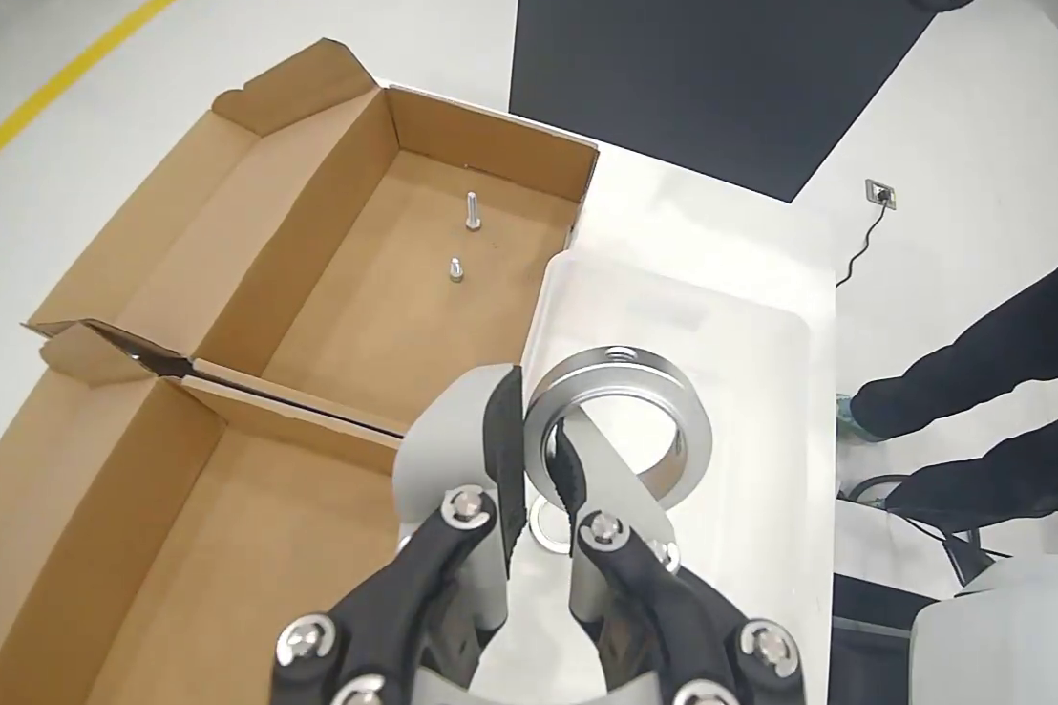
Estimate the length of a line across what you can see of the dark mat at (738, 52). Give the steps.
Actual size ≈ 77.8 cm
Opposite edges: (514, 52), (908, 52)
Size in the image = 908 - 514 = 394 px
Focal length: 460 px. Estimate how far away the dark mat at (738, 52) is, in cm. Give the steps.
Distance from the camera = focal length × actual size / size in the image = 460 × 77.8 / 394 = 90.8 cm
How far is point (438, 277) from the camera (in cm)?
42.2
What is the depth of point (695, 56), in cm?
88.6
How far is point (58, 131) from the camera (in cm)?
126.5
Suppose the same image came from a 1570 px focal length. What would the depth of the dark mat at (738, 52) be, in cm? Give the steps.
Distance from the camera = focal length × actual size / size in the image = 1570 × 77.8 / 394 = 310.0 cm
